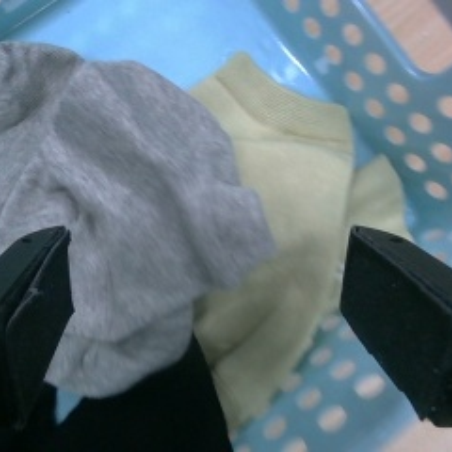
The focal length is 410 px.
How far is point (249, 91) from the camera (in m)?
0.189
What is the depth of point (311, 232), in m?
0.169
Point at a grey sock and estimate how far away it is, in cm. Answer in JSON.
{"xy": [80, 145], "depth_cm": 15.3}
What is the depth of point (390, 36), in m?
0.153
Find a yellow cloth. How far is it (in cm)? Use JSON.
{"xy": [289, 129], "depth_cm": 18.9}
